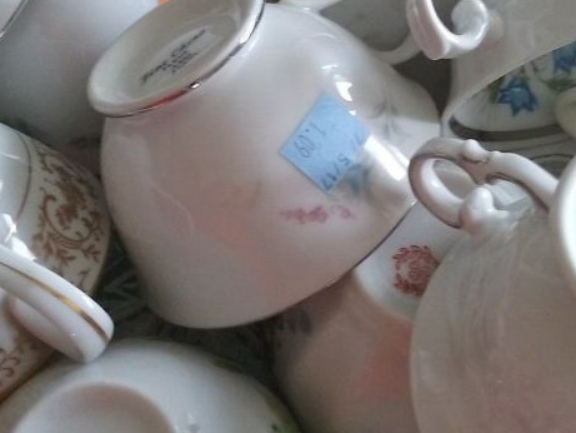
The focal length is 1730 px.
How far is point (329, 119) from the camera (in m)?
0.383
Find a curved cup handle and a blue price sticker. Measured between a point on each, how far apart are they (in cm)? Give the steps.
Curved cup handle: pixel (480, 173), depth ≈ 34.5 cm
Blue price sticker: pixel (326, 143), depth ≈ 38.1 cm
Offset across the image ≈ 3.1 cm
Depth offset = 38.1 - 34.5 = 3.6 cm
Distance = √(offset across the image² + depth offset²) = √(3.1² + 3.6²) = 4.8 cm
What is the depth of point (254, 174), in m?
0.377
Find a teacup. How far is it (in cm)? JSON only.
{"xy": [251, 148], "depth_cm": 37.8}
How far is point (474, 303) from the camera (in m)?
0.337
